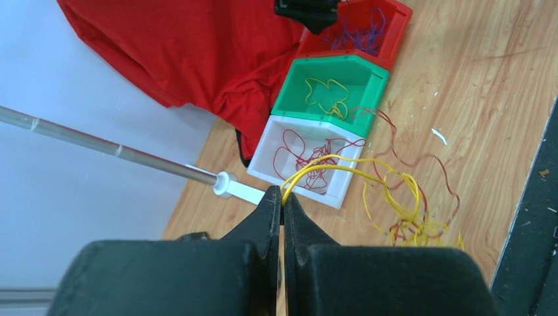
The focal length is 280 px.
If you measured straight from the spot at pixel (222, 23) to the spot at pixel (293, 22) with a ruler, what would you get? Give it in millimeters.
about 150 mm
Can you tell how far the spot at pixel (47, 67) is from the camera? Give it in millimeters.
about 546 mm
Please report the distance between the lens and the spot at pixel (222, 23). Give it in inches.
about 23.7 in
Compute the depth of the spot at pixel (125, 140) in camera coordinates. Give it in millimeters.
about 672 mm
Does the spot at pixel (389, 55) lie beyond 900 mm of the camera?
no
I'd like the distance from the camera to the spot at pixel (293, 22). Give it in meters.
about 0.598 m
